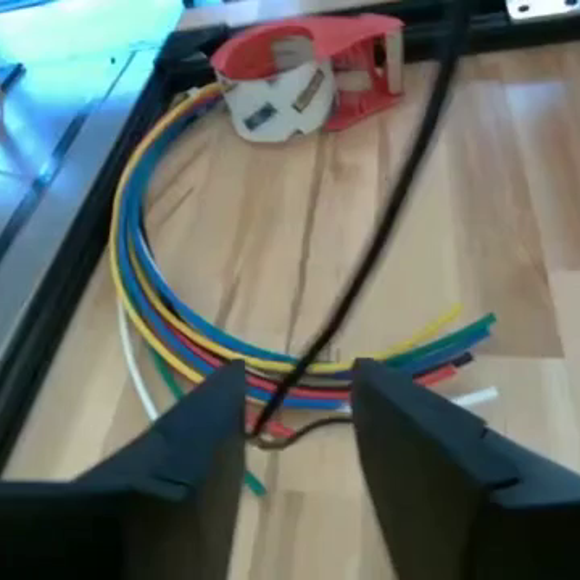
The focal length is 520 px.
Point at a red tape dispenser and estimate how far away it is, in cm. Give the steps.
Pixel: (308, 71)
Edge pixels: (225, 91), (402, 58)
Span in the image = √((402 - 225)² + (91 - 58)²) = 180 px
Real span ≈ 12.9 cm
Distance = focal length × real span / span in the image = 520 × 12.9 / 180 = 37.3 cm
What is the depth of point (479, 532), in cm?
5.5
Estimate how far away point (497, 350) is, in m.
0.250
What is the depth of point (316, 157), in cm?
37.5
